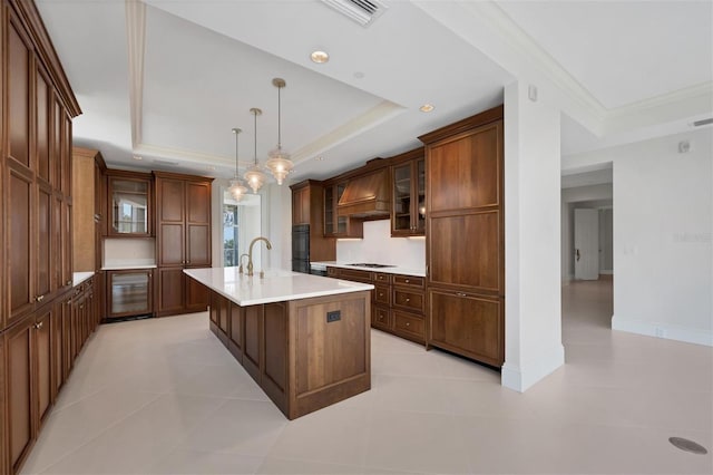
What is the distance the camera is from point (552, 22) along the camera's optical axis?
2268 millimetres

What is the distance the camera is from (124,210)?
530cm

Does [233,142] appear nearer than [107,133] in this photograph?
No

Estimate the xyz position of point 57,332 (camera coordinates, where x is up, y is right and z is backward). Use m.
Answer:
(-0.74, -2.33, -2.43)

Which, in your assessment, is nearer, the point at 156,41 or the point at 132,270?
the point at 156,41

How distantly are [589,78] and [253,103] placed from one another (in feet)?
11.1

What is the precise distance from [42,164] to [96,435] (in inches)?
73.2

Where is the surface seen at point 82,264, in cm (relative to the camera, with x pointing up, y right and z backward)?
(-37, -371, -423)

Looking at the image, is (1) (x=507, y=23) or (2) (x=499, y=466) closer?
(2) (x=499, y=466)

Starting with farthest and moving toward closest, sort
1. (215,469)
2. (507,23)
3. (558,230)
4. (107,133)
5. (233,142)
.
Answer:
(233,142) > (107,133) > (558,230) > (507,23) > (215,469)

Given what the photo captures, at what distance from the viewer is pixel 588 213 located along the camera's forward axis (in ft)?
32.6

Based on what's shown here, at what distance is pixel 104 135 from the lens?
3.92 metres

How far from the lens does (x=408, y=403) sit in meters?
2.44

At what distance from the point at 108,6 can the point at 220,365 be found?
3005 mm

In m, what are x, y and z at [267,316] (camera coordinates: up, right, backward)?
(-0.65, -0.73, -2.57)

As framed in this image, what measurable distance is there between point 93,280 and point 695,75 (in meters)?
7.12

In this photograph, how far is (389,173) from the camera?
15.1 ft

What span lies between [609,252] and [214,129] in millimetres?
13425

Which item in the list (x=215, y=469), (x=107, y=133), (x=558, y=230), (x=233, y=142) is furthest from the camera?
(x=233, y=142)

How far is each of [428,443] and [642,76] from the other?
3.77 meters

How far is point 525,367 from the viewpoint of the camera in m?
2.63

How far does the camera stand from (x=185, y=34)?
7.33 feet

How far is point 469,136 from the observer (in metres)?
3.11
